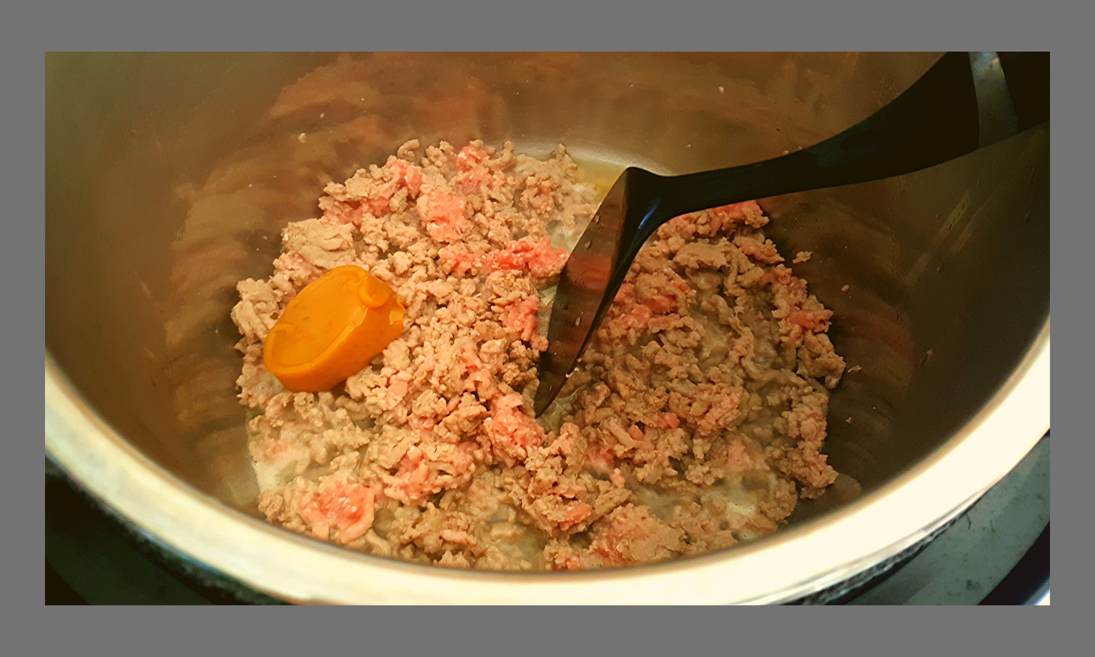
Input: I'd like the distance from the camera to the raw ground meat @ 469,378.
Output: about 8.3 inches
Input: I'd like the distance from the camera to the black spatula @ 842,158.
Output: about 7.4 inches
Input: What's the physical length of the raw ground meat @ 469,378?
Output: about 6.3 inches
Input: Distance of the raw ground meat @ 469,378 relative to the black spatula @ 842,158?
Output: about 4.2 inches
